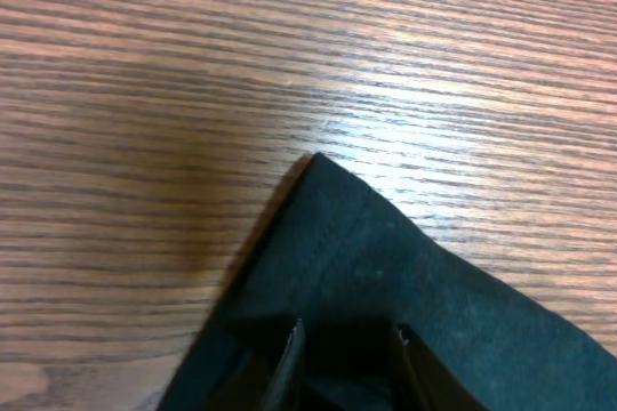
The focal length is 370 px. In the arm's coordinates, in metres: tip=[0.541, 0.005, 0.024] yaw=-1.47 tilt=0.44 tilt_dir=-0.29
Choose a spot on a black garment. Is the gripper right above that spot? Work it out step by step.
Black garment: pixel (349, 272)
Going straight down, the gripper lands at: (334, 312)
Gap right in the picture: about 0.004 m
Gap up in the picture: about 0.013 m
Picture right, in the arm's axes = (cos(yaw), sin(yaw)) = (cos(-1.47), sin(-1.47)) = (0.101, -0.995)
Picture up, in the arm's axes = (-sin(yaw), cos(yaw)) = (0.995, 0.101)
Move = gap right * picture right + gap up * picture up = 0.004 * (0.101, -0.995) + 0.013 * (0.995, 0.101) = (0.013, -0.003) m
New position = tip + move = (0.541, 0.005) + (0.013, -0.003) = (0.554, 0.002) m
Length of the move = sqrt(0.013^2 + (-0.003)^2) = 0.013 m
Lined up (within 0.02 m)? 0.013 < 0.02, so yes
